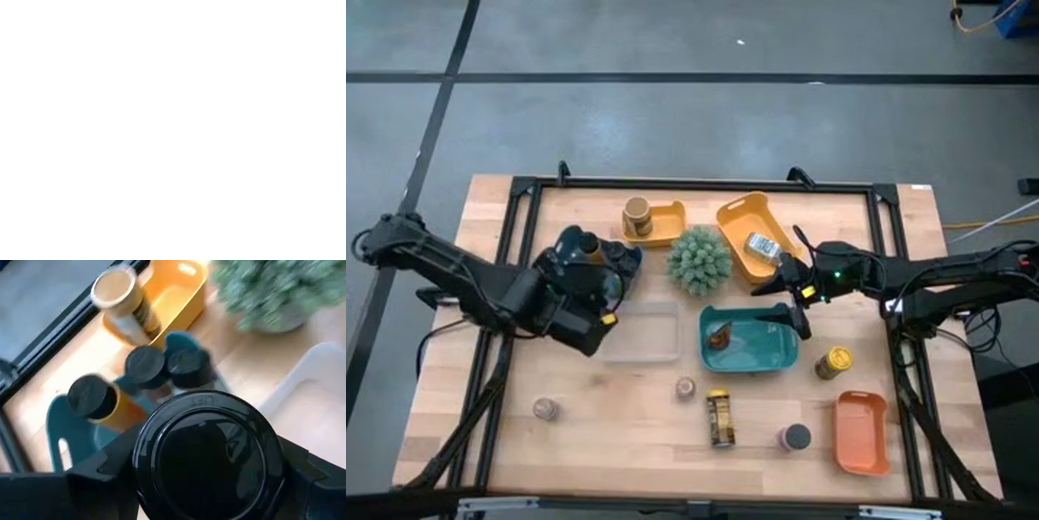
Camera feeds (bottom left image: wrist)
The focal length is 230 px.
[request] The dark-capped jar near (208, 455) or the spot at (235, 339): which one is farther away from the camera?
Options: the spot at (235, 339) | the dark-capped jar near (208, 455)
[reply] the spot at (235, 339)
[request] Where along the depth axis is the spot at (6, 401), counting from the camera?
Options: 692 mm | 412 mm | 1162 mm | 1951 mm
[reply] 412 mm
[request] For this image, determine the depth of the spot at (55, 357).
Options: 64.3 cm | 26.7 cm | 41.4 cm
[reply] 41.4 cm
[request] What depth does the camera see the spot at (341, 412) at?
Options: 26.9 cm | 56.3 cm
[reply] 26.9 cm
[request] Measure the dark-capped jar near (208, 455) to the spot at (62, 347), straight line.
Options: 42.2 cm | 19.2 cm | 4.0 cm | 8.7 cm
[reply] 42.2 cm
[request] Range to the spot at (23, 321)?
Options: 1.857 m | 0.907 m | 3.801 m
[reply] 1.857 m
